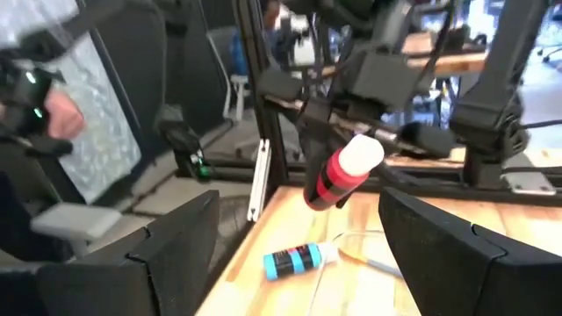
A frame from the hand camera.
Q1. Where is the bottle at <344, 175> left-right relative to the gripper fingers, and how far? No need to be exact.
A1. Right: 4 centimetres

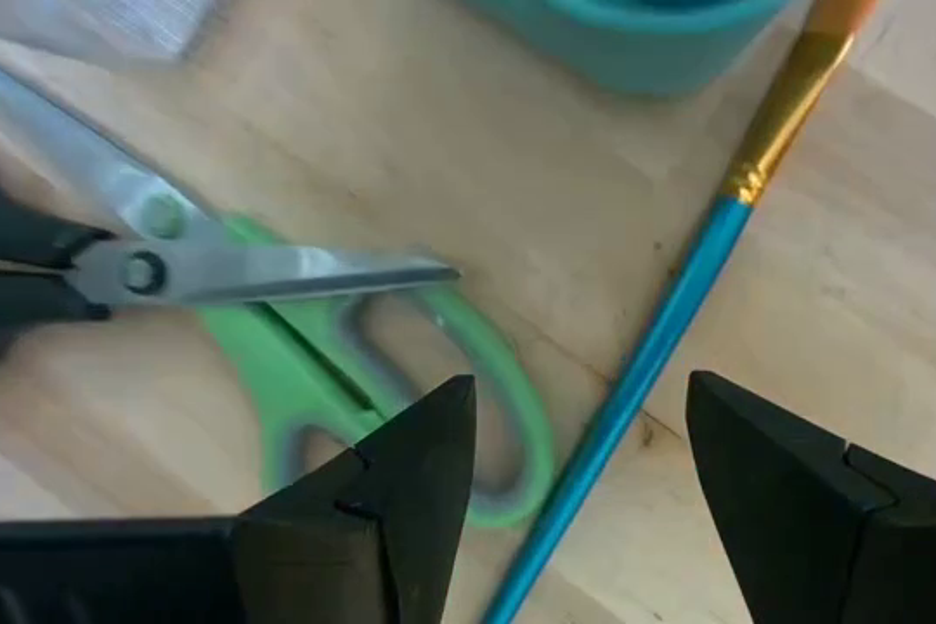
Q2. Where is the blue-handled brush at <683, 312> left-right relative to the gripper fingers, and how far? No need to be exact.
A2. Right: 2 centimetres

